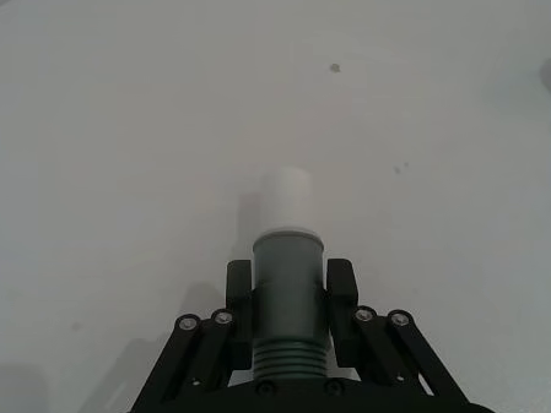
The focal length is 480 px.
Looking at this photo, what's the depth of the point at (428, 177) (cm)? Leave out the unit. 20.4
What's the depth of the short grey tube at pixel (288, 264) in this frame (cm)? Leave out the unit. 16.5
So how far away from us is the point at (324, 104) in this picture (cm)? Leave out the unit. 23.1
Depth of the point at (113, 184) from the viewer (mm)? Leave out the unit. 213
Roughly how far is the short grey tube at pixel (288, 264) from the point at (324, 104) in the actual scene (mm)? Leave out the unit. 96
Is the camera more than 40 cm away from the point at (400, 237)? no
